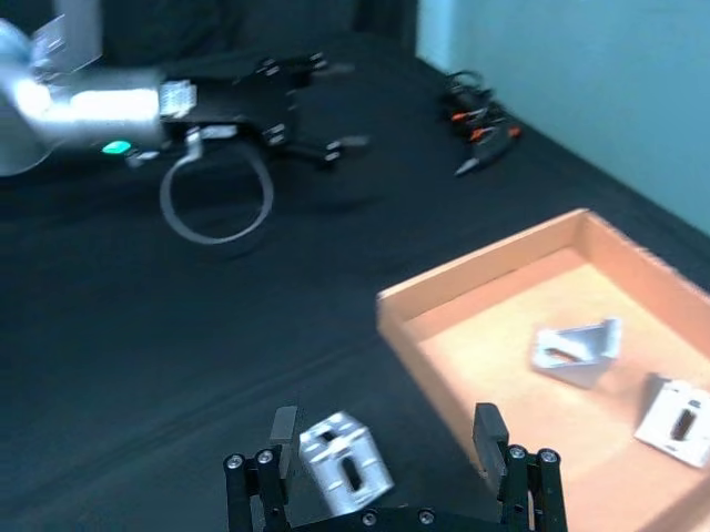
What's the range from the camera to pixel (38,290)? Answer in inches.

About 13.9 in from the camera.

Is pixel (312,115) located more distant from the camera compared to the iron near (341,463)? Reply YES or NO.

YES

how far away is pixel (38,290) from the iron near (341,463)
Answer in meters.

0.289 m

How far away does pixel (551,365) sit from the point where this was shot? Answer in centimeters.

The camera is 30.2 cm from pixel (551,365).

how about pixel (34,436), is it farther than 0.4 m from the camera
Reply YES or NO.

NO

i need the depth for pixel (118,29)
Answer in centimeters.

Its depth is about 73.1 cm.

